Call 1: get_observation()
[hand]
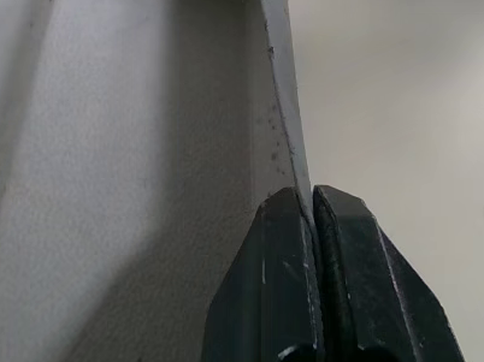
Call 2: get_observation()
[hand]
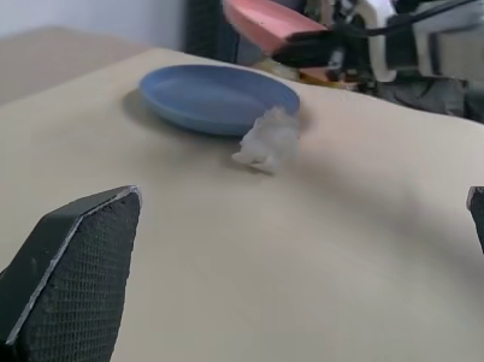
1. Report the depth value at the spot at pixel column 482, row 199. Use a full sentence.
Looking through the camera, the spot at pixel column 482, row 199 is about 9.6 centimeters away.
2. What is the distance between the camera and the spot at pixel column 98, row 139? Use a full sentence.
The spot at pixel column 98, row 139 is at a depth of 48.0 centimeters.
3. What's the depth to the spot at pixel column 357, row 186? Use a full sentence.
In camera coordinates, the spot at pixel column 357, row 186 has a depth of 45.7 centimeters.
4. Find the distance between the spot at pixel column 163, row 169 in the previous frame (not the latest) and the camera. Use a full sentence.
The range from the camera to the spot at pixel column 163, row 169 in the previous frame (not the latest) is 11.2 centimeters.
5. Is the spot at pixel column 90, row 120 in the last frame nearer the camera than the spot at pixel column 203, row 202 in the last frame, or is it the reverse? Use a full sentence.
Depth-wise, of the spot at pixel column 90, row 120 in the last frame and the spot at pixel column 203, row 202 in the last frame, the nearer is the spot at pixel column 203, row 202 in the last frame.
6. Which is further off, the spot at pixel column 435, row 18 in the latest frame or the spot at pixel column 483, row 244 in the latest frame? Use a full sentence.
Of the spot at pixel column 435, row 18 in the latest frame and the spot at pixel column 483, row 244 in the latest frame, the one with the larger depth is the spot at pixel column 435, row 18 in the latest frame.
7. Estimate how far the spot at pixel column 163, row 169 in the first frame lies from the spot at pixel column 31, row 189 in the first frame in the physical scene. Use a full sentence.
In the real scene, the spot at pixel column 31, row 189 in the first frame and the spot at pixel column 163, row 169 in the first frame are separated by 2.8 centimeters, point to point.
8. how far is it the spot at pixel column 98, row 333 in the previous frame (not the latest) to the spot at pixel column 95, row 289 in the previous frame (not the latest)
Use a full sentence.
The distance separating the spot at pixel column 98, row 333 in the previous frame (not the latest) and the spot at pixel column 95, row 289 in the previous frame (not the latest) is roughly 0.8 centimeters.
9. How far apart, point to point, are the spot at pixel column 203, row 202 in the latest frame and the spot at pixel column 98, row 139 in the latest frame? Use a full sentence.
The real-world distance between the spot at pixel column 203, row 202 in the latest frame and the spot at pixel column 98, row 139 in the latest frame is approximately 14.9 centimeters.
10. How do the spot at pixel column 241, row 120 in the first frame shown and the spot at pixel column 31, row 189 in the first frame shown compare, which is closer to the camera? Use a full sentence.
Between the spot at pixel column 31, row 189 in the first frame shown and the spot at pixel column 241, row 120 in the first frame shown, the nearer to the camera turns out to be the spot at pixel column 31, row 189 in the first frame shown.
